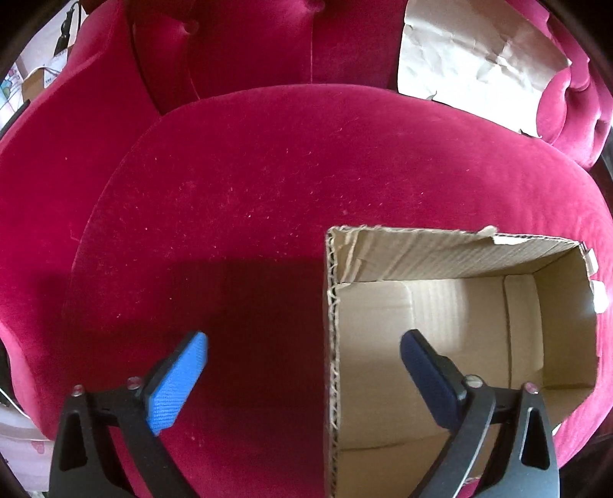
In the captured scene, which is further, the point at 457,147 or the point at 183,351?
the point at 457,147

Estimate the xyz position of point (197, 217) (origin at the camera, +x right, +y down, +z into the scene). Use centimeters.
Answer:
(-8.7, -3.9, 18.0)

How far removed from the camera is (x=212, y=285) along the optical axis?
0.516 ft

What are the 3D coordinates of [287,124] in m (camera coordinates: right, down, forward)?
(-0.016, -0.150, 0.221)

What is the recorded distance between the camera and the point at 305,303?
0.491 feet

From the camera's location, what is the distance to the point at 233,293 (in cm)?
15.5

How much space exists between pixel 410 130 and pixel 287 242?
7.51 inches

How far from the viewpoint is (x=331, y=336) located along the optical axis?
3.10 inches

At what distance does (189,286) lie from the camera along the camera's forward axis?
0.517 ft

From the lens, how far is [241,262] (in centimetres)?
16.2

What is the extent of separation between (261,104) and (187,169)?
5.14 inches

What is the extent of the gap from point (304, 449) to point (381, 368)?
7.3cm

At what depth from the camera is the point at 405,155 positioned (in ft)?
0.643

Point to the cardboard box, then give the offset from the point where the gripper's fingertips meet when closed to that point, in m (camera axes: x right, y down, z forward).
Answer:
[441, 325], offset (0.095, 0.007, 0.007)

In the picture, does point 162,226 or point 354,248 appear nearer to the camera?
point 354,248

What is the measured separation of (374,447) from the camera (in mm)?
111

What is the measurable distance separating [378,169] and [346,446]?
21.6 cm

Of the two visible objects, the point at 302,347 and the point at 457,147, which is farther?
the point at 457,147
